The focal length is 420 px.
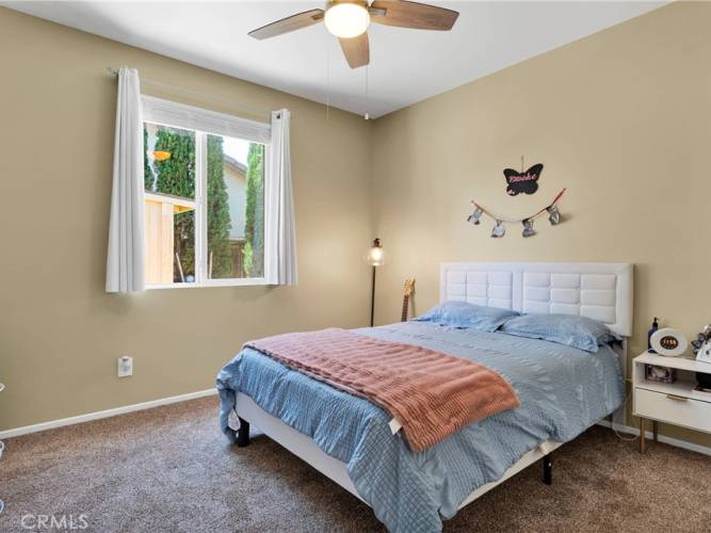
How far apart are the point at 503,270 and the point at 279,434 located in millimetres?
2304

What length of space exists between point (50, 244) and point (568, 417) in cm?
344

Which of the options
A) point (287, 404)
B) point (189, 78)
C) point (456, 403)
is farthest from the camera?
point (189, 78)

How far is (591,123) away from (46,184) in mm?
3922

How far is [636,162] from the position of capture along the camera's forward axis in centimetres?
298

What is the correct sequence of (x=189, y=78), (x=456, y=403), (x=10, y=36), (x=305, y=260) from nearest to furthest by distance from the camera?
(x=456, y=403) < (x=10, y=36) < (x=189, y=78) < (x=305, y=260)

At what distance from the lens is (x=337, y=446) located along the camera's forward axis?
6.07 feet

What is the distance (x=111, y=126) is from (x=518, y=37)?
311 centimetres

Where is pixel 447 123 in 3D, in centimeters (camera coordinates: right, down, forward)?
(89, -140, 417)

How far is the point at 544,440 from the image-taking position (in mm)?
2125

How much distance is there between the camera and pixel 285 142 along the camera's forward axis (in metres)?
3.97

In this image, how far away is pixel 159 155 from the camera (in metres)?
3.46

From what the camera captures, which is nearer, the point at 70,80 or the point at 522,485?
the point at 522,485

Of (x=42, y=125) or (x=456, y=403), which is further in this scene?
(x=42, y=125)

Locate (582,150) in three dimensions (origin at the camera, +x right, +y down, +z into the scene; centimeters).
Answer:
(170, -87, 325)

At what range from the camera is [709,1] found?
268 cm

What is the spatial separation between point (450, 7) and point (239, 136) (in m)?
2.04

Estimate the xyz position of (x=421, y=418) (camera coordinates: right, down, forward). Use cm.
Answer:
(26, 60, 168)

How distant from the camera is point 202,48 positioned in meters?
3.26

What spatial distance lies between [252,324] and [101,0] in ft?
8.72

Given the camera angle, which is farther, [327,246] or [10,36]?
[327,246]

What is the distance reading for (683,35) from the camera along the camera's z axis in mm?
2779

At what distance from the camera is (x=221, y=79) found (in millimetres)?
3707
